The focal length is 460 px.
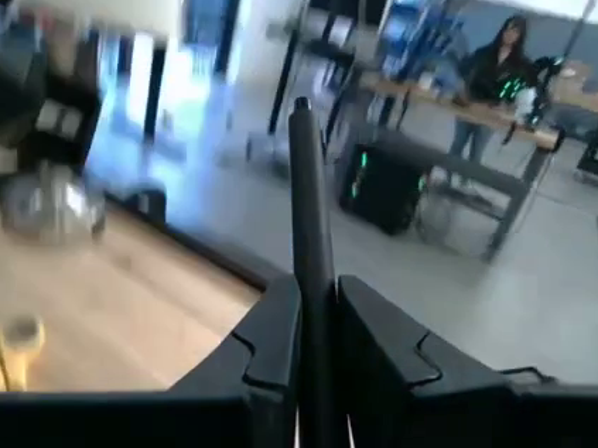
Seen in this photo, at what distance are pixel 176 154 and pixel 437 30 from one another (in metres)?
2.17

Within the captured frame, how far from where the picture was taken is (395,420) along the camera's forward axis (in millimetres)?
65

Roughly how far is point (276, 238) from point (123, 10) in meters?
2.30

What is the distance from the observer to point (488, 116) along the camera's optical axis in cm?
298.6

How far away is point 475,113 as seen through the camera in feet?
9.88

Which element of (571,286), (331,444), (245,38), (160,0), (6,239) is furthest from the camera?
(245,38)

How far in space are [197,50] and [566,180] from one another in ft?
14.77

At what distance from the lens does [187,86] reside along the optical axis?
5.11 m

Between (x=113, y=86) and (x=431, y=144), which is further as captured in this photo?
(x=113, y=86)

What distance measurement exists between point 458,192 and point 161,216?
10.304 feet

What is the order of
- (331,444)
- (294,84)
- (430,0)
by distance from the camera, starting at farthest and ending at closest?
(294,84) → (430,0) → (331,444)

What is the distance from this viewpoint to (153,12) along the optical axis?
1.488 feet

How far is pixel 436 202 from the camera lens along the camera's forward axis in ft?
11.48

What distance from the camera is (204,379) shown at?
0.06m

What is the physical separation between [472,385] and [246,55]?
5.32 metres

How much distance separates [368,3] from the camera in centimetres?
325.6

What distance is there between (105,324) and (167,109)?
13.527 feet

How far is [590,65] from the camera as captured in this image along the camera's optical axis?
4.20 meters

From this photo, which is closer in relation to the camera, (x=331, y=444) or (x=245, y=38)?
(x=331, y=444)

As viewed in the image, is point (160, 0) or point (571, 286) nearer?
point (160, 0)

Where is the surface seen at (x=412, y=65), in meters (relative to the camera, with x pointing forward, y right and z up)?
(3.419, 0.827, 1.165)

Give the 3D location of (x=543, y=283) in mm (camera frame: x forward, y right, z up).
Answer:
(3135, 1616, -393)

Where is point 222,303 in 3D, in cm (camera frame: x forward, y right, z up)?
(55.2, -9.2, -9.5)
